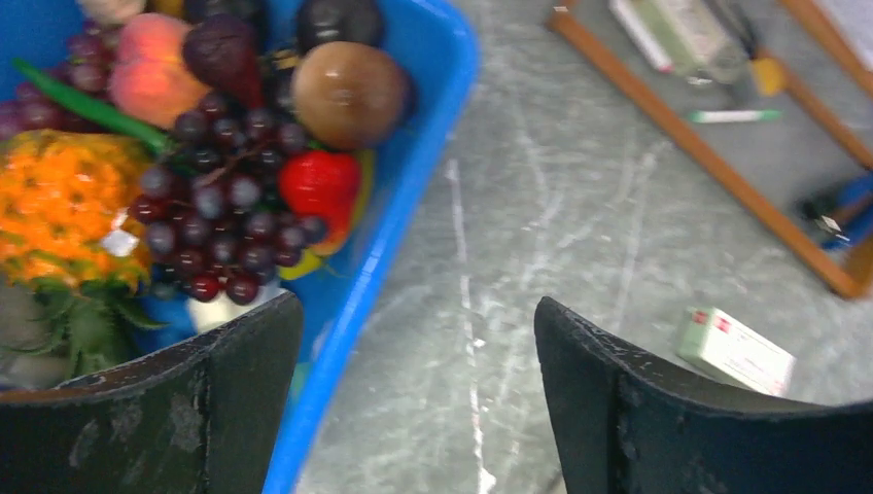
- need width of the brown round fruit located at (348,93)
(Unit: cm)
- about 7.5 centimeters
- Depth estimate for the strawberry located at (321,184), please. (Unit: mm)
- about 306 millimeters
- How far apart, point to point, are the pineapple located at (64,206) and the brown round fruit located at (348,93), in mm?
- about 177 millimeters
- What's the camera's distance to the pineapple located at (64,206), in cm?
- about 25.0 centimeters
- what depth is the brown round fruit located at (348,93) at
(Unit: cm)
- about 28.7 centimeters
